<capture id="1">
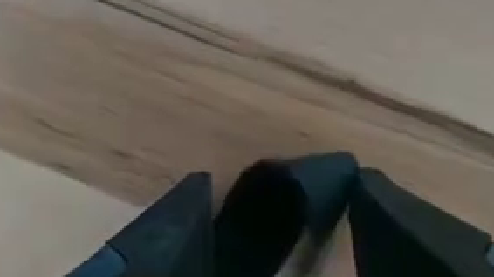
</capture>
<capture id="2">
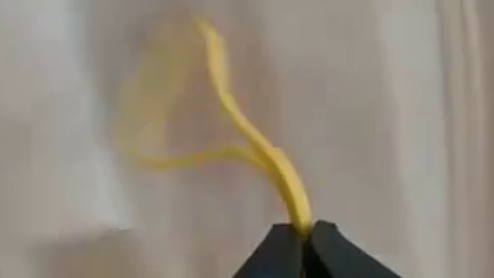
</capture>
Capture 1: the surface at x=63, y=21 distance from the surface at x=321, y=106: 5 cm
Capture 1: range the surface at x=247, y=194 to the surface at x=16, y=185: 5 cm
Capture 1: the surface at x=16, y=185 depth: 12 cm
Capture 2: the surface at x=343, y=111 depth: 16 cm
